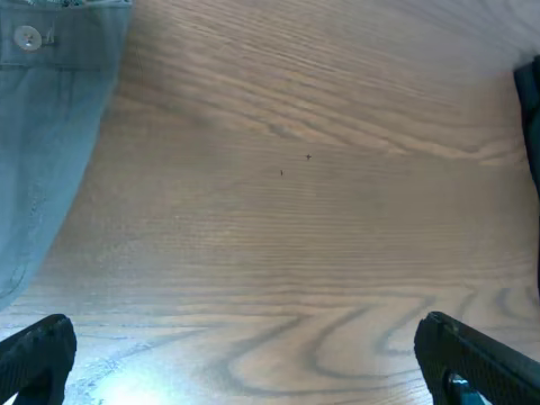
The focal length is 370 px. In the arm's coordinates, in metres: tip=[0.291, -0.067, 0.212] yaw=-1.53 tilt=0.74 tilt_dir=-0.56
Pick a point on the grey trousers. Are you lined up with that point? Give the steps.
Grey trousers: at (2, 65)
Where the gripper would land if lowered straight down: (114, 276)
Gap right in the picture ≈ -0.081 m
Gap up in the picture ≈ 0.126 m
Picture right, in the arm's axes = (cos(yaw), sin(yaw)) = (cos(-1.53), sin(-1.53)) = (0.041, -0.999)
Picture up, in the arm's axes = (-sin(yaw), cos(yaw)) = (0.999, 0.041)
Move = gap right × picture right + gap up × picture up = -0.081 × (0.041, -0.999) + 0.126 × (0.999, 0.041) = (0.123, 0.086) m
Goal = tip + move = (0.291, -0.067) + (0.123, 0.086) = (0.414, 0.019) m
Distance to move = √(0.123² + 0.086²) = 0.150 m
Lined up (within 0.02 m)? 0.150 ≥ 0.02, so no
